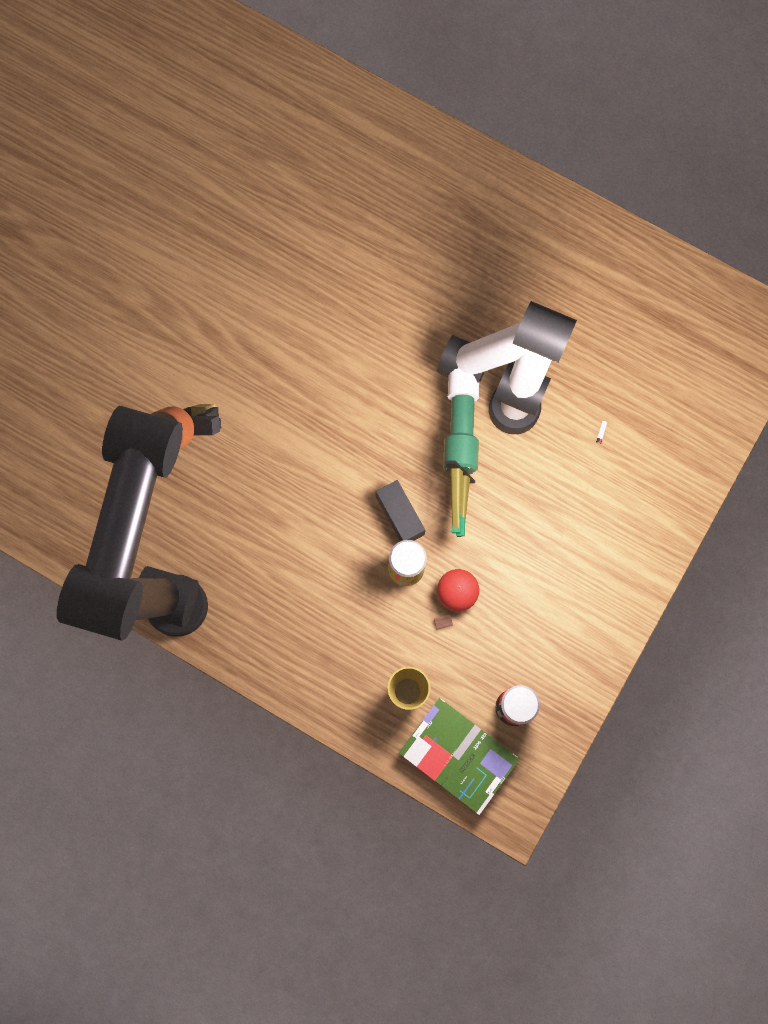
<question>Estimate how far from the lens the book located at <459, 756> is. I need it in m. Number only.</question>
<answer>2.19</answer>
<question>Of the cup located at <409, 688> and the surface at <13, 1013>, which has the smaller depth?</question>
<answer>cup located at <409, 688></answer>
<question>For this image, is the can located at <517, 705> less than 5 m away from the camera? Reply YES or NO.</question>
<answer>YES.</answer>
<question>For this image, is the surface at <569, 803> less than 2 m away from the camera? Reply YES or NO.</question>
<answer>NO.</answer>
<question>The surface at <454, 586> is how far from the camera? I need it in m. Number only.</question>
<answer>2.21</answer>
